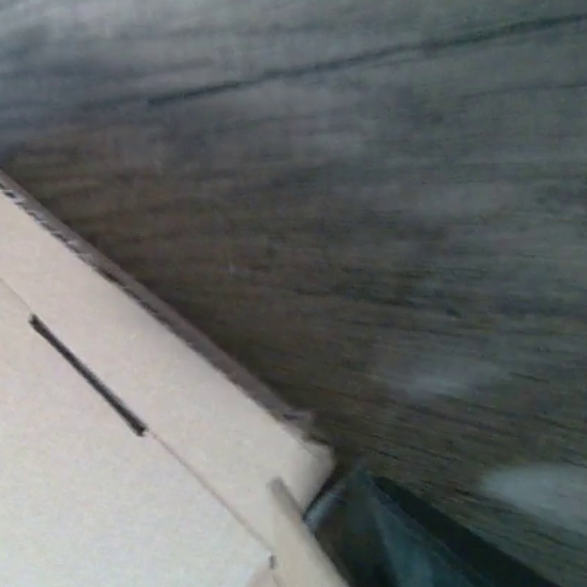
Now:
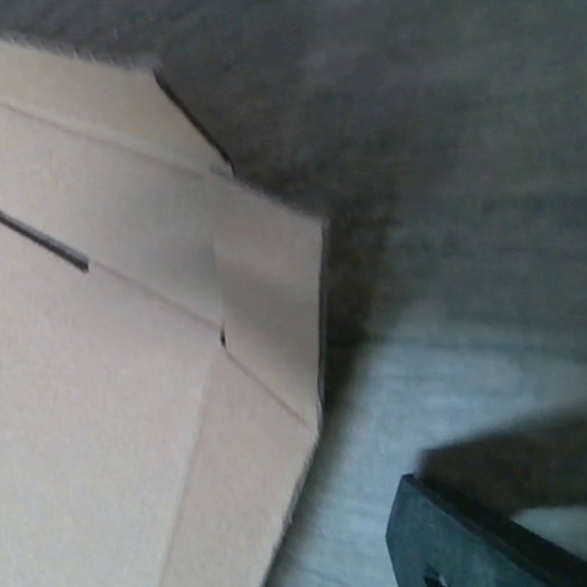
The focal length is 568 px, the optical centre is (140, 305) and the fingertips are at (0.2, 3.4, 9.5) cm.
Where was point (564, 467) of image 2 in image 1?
out of view
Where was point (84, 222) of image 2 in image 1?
[152, 398]
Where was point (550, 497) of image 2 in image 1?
out of view
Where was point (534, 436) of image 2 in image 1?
out of view
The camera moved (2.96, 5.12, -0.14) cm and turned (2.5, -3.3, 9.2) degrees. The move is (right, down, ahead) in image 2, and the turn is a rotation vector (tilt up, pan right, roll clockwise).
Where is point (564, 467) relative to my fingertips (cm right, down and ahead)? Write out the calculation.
In image 1: out of view, so can't triangulate
Depth by eye ≈ 8.0 cm
Right of the camera = (x - centre x) × depth / focal length = (564 - 140) × 8.0 / 568 = 6.0 cm
Down from the camera = (y - centre y) × depth / focal length = (467 - 305) × 8.0 / 568 = 2.3 cm
From the fingertips = (right, down, depth) - fingertips = (6.0, 2.3, 8.0) - (0.2, 3.4, 9.5) = (5.8, -1.1, -1.5) cm
Would closing now pinch that exact spot? no
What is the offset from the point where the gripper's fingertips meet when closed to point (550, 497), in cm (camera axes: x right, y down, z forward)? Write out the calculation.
In image 1: out of view, so can't triangulate
Depth by eye ≈ 8.2 cm
Right of the camera = (x - centre x) × depth / focal length = (550 - 140) × 8.2 / 568 = 5.9 cm
Down from the camera = (y - centre y) × depth / focal length = (497 - 305) × 8.2 / 568 = 2.8 cm
From the fingertips = (right, down, depth) - fingertips = (5.9, 2.8, 8.2) - (0.2, 3.4, 9.5) = (5.7, -0.6, -1.3) cm
Would closing now pinch that exact spot? no
